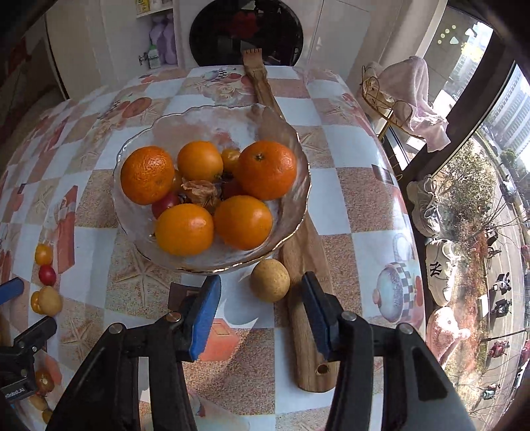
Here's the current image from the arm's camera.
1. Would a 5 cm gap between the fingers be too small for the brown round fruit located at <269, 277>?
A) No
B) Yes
A
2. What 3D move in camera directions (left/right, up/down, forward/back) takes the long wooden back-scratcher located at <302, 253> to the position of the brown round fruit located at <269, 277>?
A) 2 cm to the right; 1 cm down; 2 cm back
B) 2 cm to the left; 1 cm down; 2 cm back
B
